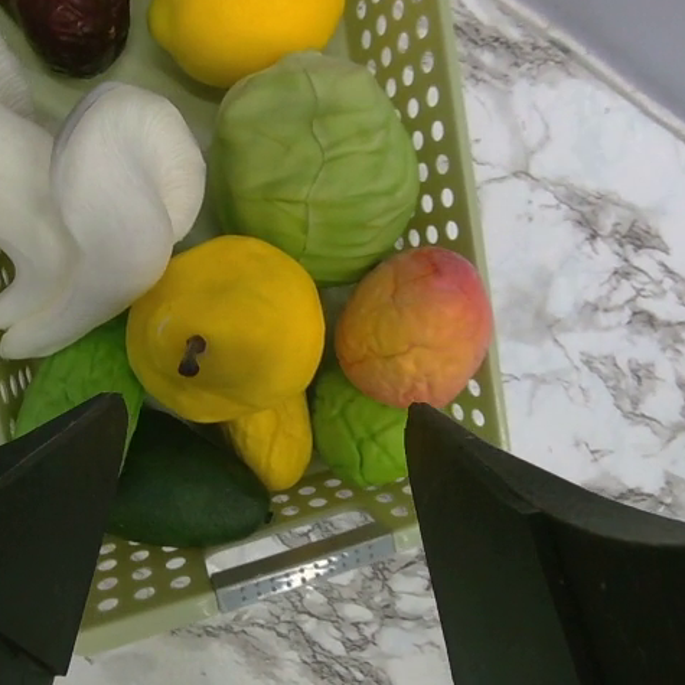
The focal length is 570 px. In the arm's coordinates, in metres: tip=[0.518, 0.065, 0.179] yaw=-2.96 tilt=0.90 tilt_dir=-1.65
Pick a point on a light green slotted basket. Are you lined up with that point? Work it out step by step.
Light green slotted basket: at (147, 590)
Where the gripper would land if it went straight down: (224, 397)
Error right in the image ≈ -0.024 m
Error up in the image ≈ -0.083 m
Image right, in the arm's axes = (cos(yaw), sin(yaw)) = (cos(-2.96), sin(-2.96)) = (-0.984, -0.181)
Image up, in the arm's axes = (-sin(yaw), cos(yaw)) = (0.181, -0.984)
Move = error right × image right + error up × image up = -0.024 × (-0.984, -0.181) + (-0.083) × (0.181, -0.984) = (0.009, 0.086) m
Goal = tip + move = (0.518, 0.065) + (0.009, 0.086) = (0.527, 0.151) m
Length of the move = √(0.009² + 0.086²) = 0.086 m
Lined up (within 0.02 m)? 0.086 ≥ 0.02, so no
